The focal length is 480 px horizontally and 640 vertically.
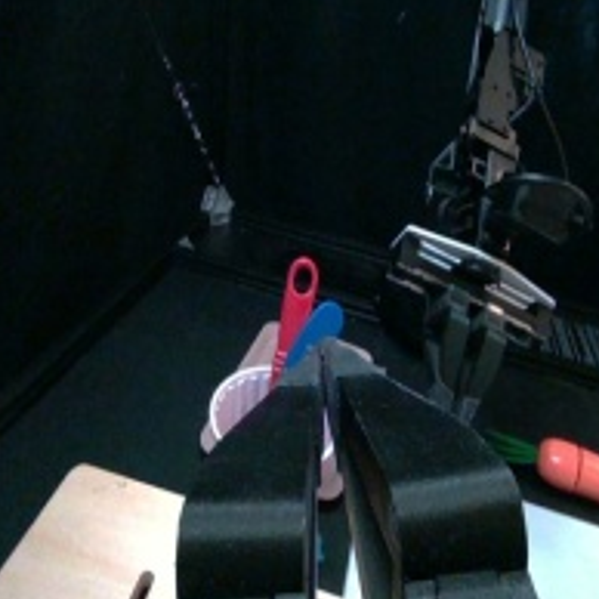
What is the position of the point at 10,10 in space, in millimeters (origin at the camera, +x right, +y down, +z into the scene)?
(-270, -203, 453)

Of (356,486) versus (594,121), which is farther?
(594,121)

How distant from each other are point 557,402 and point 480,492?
60.4cm

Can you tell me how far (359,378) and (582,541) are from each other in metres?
0.434

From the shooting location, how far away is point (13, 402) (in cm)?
48.7

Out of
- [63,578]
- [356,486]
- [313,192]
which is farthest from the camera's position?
[313,192]

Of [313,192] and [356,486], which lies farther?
[313,192]

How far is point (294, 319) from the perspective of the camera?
39.8 centimetres

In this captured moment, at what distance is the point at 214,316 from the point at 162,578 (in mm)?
409

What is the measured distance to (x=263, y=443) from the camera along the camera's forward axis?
89 millimetres

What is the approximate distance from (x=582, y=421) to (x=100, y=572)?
0.547m

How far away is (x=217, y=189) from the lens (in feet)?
2.933

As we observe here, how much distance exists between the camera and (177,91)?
734 millimetres

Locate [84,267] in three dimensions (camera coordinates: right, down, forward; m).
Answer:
(-0.265, -0.030, 0.602)

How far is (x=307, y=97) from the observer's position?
844 millimetres

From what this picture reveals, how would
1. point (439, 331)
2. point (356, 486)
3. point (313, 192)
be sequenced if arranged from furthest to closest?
1. point (313, 192)
2. point (439, 331)
3. point (356, 486)

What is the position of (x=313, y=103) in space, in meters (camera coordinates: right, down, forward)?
(0.025, -0.259, 0.844)

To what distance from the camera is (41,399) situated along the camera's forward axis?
0.507 metres

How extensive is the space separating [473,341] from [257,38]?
64.1cm

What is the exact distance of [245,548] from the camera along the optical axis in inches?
2.79

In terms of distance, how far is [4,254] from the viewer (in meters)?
0.487

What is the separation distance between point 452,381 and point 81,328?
0.439 meters

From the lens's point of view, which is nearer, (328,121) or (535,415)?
(535,415)
